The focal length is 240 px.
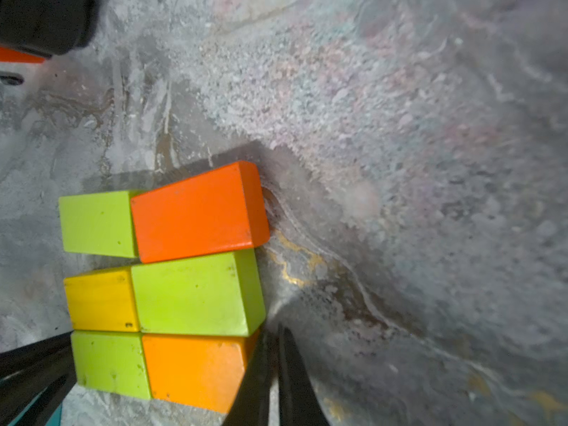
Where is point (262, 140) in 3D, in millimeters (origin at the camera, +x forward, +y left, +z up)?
(93, 9, 27)

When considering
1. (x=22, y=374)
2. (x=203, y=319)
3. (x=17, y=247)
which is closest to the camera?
(x=203, y=319)

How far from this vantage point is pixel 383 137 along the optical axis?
77 millimetres

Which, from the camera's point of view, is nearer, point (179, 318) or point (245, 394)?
point (245, 394)

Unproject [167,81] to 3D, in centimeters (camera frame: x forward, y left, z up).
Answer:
(10.7, 5.4, 5.7)

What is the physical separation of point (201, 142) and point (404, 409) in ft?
0.40

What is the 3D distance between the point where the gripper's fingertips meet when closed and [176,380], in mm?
45

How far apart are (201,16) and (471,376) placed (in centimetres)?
15.6

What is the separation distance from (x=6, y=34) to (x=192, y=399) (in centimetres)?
17.0

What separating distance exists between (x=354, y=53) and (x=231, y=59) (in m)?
0.05

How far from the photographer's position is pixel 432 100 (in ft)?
0.23

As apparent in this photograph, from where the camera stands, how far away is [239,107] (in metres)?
0.10

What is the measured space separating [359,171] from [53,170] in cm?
18.6

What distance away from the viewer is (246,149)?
0.10m

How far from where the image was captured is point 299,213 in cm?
9.0

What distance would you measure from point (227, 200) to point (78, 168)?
0.12 m

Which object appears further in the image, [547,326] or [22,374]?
[22,374]

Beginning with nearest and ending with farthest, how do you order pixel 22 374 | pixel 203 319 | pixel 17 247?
1. pixel 203 319
2. pixel 22 374
3. pixel 17 247

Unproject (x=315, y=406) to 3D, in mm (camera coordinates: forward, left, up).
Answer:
(61, -8, -45)

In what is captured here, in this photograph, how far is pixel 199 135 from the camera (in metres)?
0.10

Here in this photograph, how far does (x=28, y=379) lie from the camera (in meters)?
0.12

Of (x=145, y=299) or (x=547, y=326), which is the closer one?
(x=547, y=326)

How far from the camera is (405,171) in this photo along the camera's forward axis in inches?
2.99

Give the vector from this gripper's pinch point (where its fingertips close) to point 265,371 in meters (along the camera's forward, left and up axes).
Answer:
(-0.022, 0.003, 0.003)

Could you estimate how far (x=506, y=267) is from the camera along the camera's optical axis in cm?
6.9

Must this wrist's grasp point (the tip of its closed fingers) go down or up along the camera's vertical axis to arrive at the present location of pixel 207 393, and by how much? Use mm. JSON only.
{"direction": "down", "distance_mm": 18}

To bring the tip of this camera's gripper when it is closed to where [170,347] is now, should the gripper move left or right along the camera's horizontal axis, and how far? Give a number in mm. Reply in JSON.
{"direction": "left", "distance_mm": 45}
